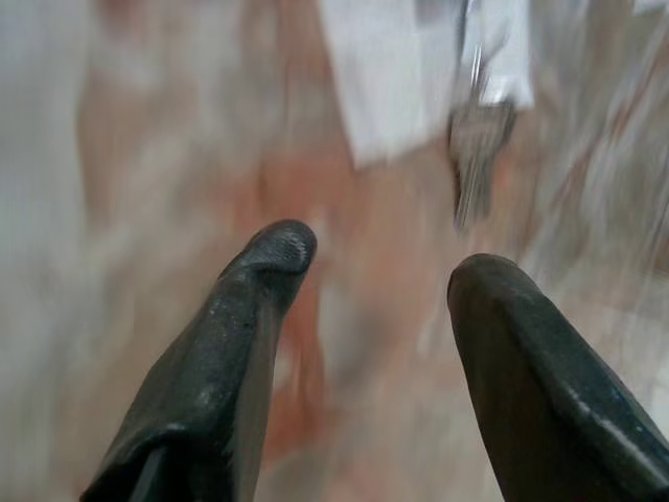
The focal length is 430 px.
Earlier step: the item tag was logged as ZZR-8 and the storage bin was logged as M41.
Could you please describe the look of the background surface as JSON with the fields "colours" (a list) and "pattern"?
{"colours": ["reddish-brown", "beige", "grey"], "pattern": "blurry and mottled"}
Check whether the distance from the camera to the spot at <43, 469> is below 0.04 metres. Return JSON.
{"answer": false}
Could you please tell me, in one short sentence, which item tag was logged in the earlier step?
The item tag was logged as ZZR-8.
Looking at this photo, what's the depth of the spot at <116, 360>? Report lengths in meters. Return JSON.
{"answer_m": 0.106}
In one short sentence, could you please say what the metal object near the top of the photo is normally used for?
It is normally used for opening and closing locks.
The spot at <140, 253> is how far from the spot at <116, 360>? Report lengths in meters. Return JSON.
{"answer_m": 0.028}
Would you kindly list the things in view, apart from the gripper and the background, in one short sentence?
There are some metal keys and some flat white pieces that look like paper or tags.
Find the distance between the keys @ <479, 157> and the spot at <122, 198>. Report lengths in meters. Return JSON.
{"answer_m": 0.130}
